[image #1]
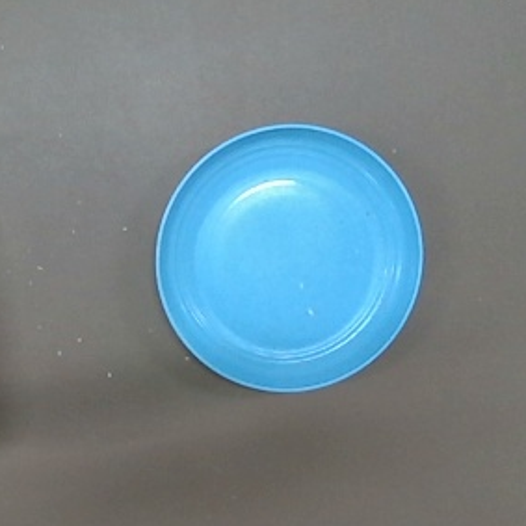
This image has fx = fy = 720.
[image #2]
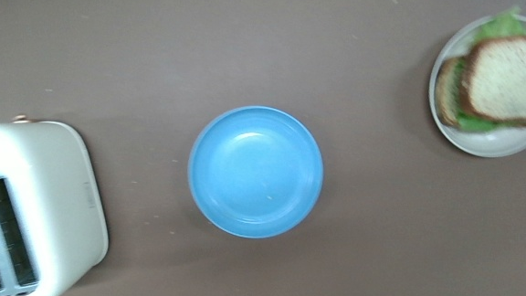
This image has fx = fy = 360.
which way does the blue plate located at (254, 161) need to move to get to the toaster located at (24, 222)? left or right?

left

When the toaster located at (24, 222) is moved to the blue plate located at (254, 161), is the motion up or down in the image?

up

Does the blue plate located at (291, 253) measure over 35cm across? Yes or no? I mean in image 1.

no

